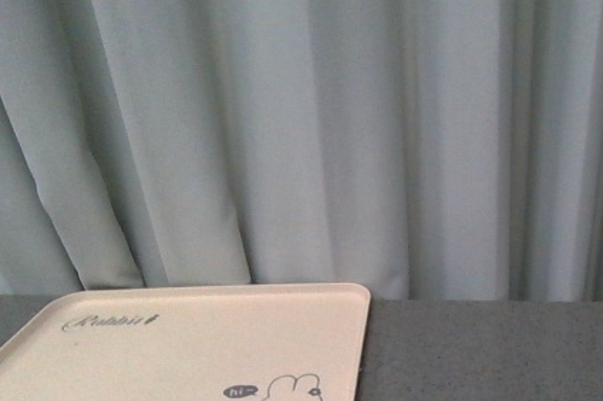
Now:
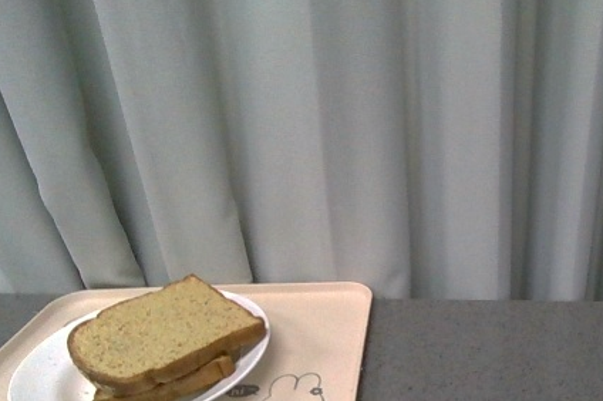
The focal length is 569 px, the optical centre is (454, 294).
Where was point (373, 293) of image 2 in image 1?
[371, 294]
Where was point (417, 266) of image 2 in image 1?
[415, 267]
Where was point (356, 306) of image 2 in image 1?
[354, 307]
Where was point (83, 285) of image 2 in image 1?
[81, 286]
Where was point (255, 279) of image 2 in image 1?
[253, 280]
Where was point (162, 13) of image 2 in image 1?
[161, 15]
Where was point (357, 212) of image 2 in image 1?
[355, 213]
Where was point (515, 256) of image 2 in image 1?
[513, 257]
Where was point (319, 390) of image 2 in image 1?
[317, 390]
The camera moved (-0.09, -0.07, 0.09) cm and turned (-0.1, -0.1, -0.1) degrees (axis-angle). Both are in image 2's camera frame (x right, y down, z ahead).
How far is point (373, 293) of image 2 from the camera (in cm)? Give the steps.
Match in image 1: (371, 294)
Lens distortion: small
With the camera's turn undone = (371, 294) rotated by (0.1, 0.1, 0.1) degrees = (372, 293)
Shift in x = 372 - 373 = -1 px, too small to triangulate
Depth by eye ~ 69.8 cm
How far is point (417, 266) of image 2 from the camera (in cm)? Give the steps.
Match in image 1: (415, 267)
Lens distortion: small
With the camera's turn undone = (415, 267) rotated by (0.1, 0.1, 0.1) degrees = (416, 266)
Shift in x = 416 - 417 = -1 px, too small to triangulate
Depth by eye ~ 69.6 cm
